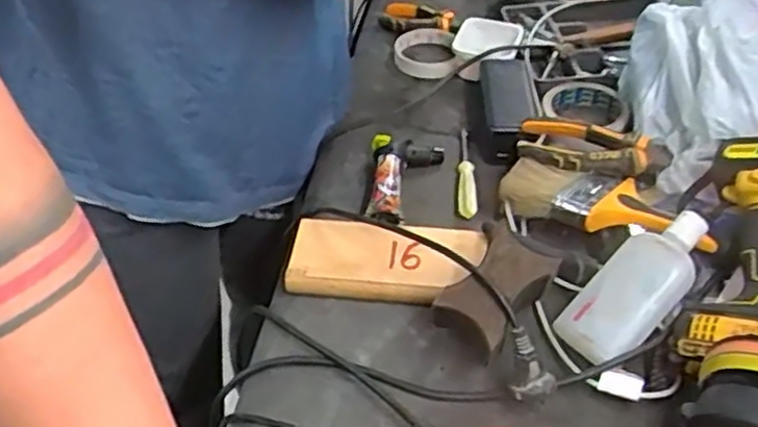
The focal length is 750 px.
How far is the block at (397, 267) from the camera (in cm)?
68.2
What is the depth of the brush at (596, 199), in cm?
68.8
